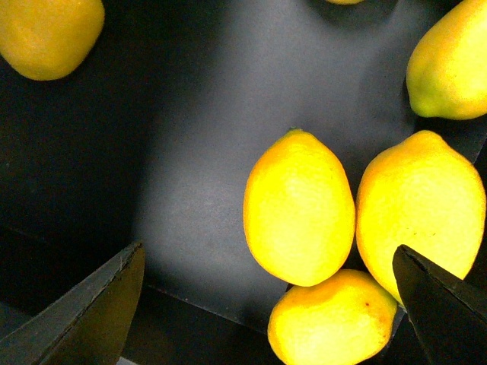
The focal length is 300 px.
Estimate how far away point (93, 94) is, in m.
0.23
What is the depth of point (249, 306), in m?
0.22
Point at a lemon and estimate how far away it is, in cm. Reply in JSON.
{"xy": [298, 201], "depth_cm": 14.8}
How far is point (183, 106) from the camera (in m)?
0.21
